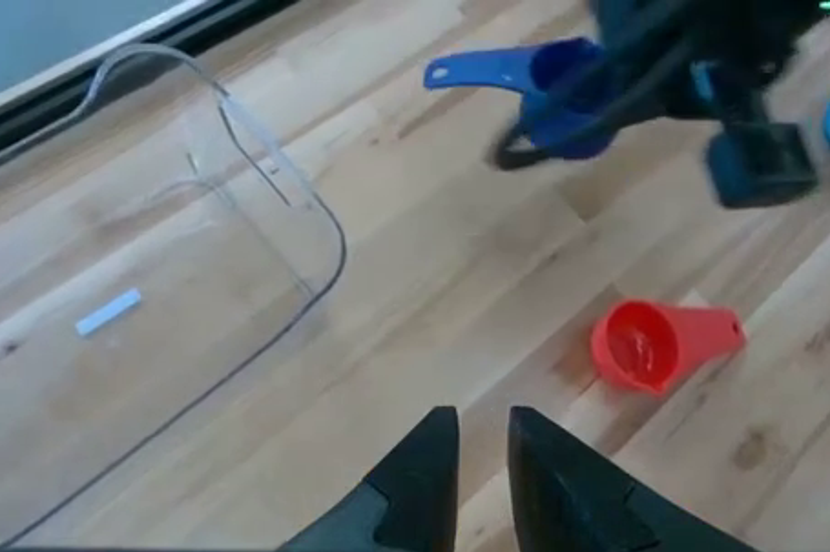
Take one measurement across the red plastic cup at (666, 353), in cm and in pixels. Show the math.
Actual size ≈ 6.1 cm
Edge pixels: (663, 393), (671, 307)
Size in pixels = sqrt((671 - 663)^2 + (393 - 307)^2) = 86 px
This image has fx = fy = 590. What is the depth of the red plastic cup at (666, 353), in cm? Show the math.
Depth = focal length * actual size / size in pixels = 590 * 6.1 / 86 = 41.8 cm
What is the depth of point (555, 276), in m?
0.427
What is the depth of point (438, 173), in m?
0.434
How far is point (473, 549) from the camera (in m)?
0.365
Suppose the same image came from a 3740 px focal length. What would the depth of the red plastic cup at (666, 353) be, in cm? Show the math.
Depth = focal length * actual size / size in pixels = 3740 * 6.1 / 86 = 265.3 cm
